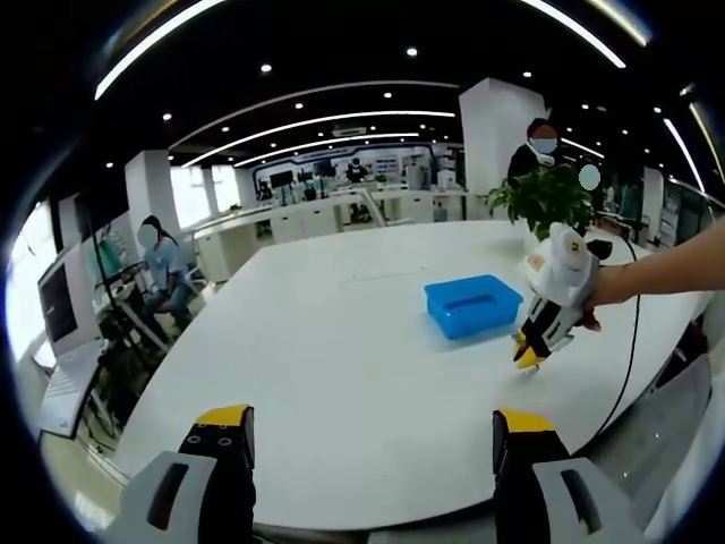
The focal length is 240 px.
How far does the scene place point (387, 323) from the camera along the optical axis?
46.1 cm

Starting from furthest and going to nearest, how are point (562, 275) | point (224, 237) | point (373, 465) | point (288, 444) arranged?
point (224, 237) > point (288, 444) > point (373, 465) > point (562, 275)

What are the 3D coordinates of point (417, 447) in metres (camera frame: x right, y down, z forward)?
(0.049, 0.180, 0.235)

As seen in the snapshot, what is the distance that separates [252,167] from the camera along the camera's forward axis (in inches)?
186.27

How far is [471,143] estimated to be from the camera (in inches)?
116.96

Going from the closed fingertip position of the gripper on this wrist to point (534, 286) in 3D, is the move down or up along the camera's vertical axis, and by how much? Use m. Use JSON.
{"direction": "up", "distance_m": 0.065}

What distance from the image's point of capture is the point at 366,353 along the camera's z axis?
0.393 meters

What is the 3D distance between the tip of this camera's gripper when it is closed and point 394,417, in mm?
191

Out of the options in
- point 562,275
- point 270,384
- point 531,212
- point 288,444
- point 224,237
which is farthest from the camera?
point 224,237

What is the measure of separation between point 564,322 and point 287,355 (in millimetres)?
429

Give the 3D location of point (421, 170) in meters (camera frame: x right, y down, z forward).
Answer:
(0.663, -1.740, 3.056)

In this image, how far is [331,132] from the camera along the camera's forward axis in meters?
4.534

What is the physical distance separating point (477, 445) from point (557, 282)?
0.200m

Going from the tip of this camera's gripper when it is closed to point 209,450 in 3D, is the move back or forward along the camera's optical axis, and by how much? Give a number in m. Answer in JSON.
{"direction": "back", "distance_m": 0.060}

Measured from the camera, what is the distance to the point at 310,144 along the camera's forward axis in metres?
4.555

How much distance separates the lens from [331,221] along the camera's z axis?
104.47 inches

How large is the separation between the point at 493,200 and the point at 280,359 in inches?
31.56

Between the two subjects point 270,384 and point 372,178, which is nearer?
point 270,384

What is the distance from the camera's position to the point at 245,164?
4658 millimetres

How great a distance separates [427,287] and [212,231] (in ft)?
10.017

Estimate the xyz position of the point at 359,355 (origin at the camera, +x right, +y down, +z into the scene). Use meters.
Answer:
(-0.026, 0.104, 0.391)

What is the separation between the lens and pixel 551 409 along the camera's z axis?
23.2 centimetres

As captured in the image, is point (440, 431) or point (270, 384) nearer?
point (440, 431)

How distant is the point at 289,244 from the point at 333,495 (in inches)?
42.67

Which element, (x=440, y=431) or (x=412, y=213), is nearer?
(x=440, y=431)

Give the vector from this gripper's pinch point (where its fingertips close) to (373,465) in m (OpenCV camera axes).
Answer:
(-0.006, 0.136, 0.104)

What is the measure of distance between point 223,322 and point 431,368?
50.3cm
